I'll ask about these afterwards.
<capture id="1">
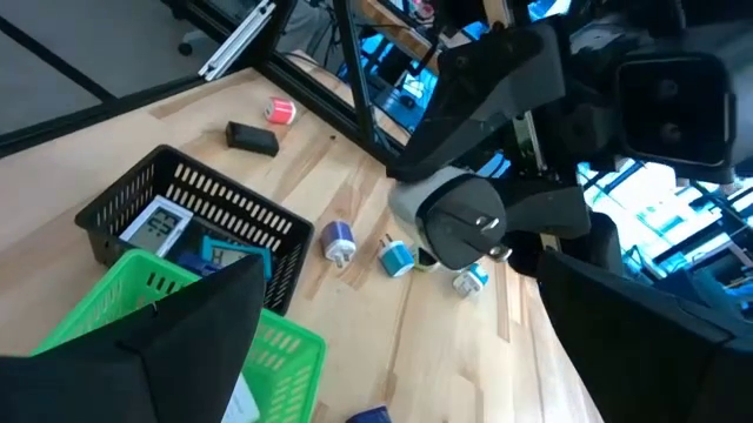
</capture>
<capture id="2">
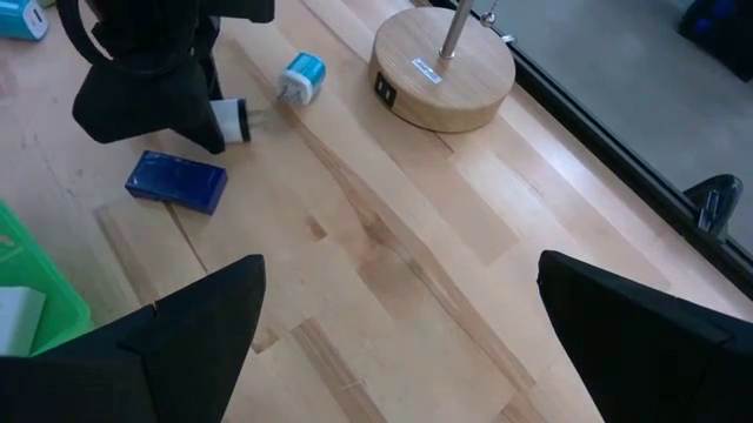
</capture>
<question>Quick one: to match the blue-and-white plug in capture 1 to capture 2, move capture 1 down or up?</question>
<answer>up</answer>
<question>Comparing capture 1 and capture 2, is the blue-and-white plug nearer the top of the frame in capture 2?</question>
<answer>yes</answer>
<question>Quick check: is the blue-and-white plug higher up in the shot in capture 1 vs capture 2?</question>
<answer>no</answer>
